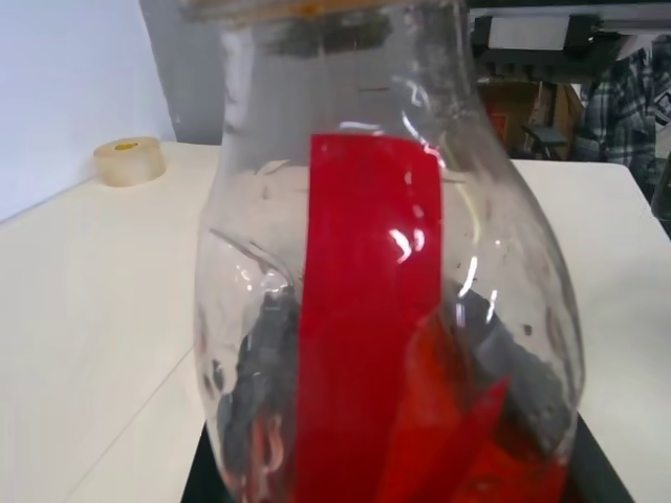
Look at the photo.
Input: How much distance separates the camera from pixel 121,394? (in centimeters) Format: JSON
Output: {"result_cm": 31.2}
Input: Going by depth from the camera, is pixel 439,488 the nearer one relative to pixel 95,141? Format: JSON
Output: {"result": true}
Input: the depth at pixel 339,403? (in centimeters) Format: JSON
Output: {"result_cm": 6.0}
Input: Taking depth into account, what's the distance between pixel 339,403 and pixel 439,488? (in centimeters) Format: JSON
Output: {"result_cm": 1.8}
